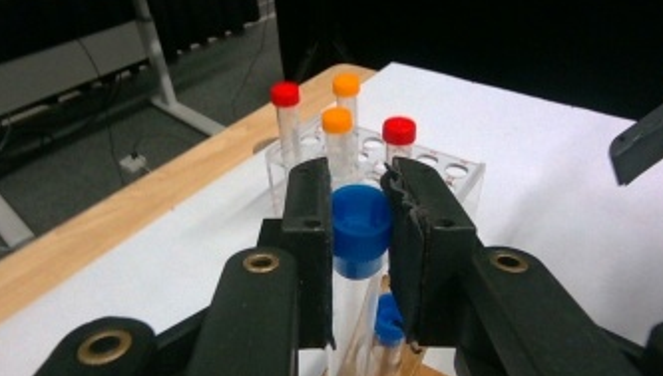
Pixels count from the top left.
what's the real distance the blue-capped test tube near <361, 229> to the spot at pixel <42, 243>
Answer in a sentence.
The Euclidean distance from the blue-capped test tube near <361, 229> to the spot at pixel <42, 243> measures 43.0 cm.
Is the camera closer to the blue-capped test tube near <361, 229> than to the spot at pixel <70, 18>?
Yes.
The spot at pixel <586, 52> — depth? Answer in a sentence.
The distance from the camera to the spot at pixel <586, 52> is 85.1 cm.
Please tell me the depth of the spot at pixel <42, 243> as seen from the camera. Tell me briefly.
The spot at pixel <42, 243> sits 40.8 cm from the camera.
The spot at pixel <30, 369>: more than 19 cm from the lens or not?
Yes.
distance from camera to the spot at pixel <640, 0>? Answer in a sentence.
The distance between the lens and the spot at pixel <640, 0> is 75.0 cm.
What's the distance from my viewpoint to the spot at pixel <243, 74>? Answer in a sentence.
From where the picture was taken, the spot at pixel <243, 74> is about 208.1 cm away.
